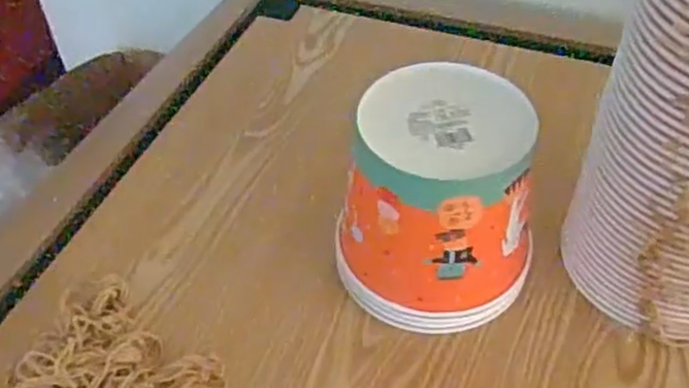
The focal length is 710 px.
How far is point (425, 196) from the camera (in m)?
0.485
